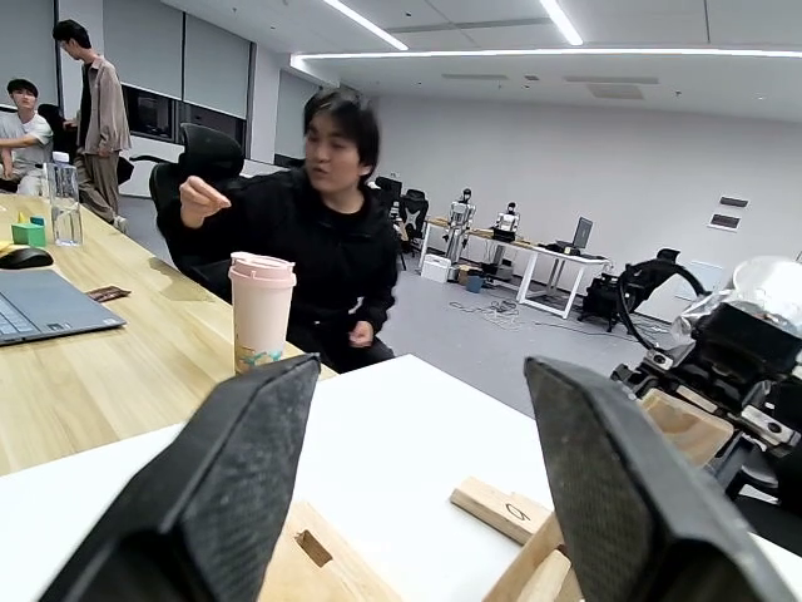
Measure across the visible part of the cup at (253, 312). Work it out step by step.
Physical span ≈ 6.2 cm
Edge pixels: (233, 312), (288, 312)
Span in the image = 288 − 233 = 55 px
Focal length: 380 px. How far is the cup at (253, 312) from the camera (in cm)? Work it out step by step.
Distance from the camera = focal length × physical span ÷ span in the image = 380 × 6.2 ÷ 55 = 42.8 cm
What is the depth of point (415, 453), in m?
0.443
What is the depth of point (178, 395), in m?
0.439
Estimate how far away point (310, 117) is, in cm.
82.2
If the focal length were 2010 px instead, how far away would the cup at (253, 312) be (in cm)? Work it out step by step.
Distance from the camera = focal length × physical span ÷ span in the image = 2010 × 6.2 ÷ 55 = 226.6 cm
